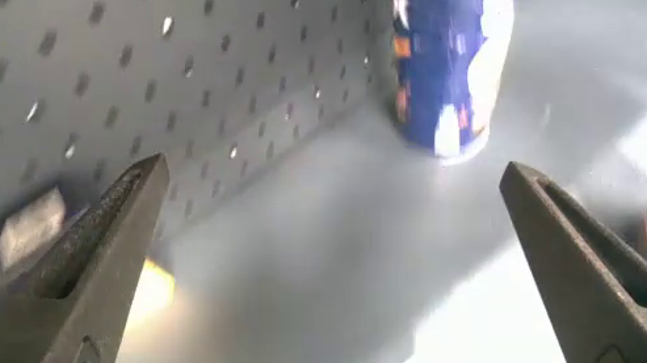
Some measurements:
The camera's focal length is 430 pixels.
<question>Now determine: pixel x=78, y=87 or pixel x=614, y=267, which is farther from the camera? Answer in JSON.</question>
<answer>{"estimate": "pixel x=78, y=87"}</answer>
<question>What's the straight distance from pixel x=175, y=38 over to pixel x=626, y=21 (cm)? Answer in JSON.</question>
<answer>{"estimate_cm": 36.5}</answer>
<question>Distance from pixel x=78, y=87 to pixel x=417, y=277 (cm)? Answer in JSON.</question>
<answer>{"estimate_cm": 22.1}</answer>
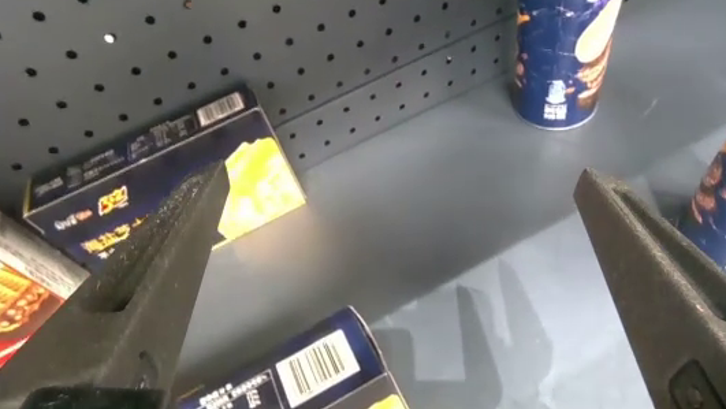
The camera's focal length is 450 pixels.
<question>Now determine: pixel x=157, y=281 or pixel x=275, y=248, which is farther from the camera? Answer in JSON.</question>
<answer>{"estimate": "pixel x=275, y=248"}</answer>
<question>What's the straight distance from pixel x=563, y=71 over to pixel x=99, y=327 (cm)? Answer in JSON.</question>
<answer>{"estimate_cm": 33.8}</answer>
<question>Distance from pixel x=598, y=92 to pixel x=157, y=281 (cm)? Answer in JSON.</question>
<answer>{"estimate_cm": 36.9}</answer>
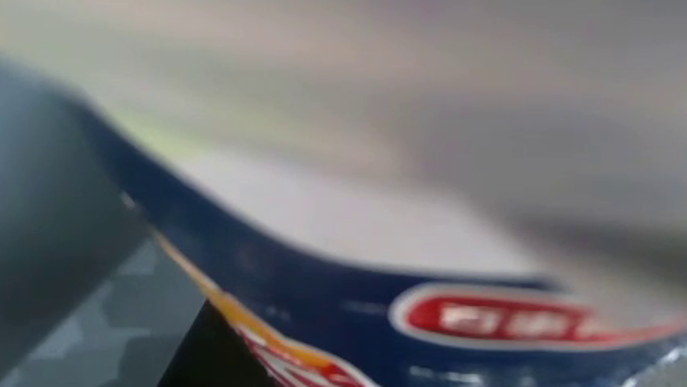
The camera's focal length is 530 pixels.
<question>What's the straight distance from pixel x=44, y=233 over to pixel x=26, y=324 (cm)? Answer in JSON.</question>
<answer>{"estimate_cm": 4.5}</answer>
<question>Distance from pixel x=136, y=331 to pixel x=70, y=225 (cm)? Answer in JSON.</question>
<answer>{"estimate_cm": 6.6}</answer>
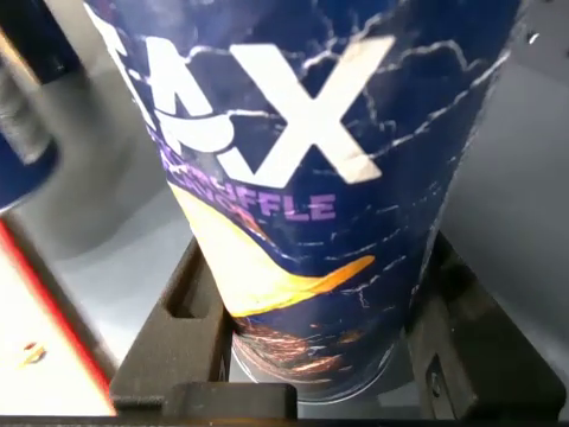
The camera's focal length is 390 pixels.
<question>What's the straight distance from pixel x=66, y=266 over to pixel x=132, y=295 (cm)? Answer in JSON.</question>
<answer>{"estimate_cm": 4.7}</answer>
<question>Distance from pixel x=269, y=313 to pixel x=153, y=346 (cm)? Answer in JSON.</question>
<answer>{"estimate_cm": 2.3}</answer>
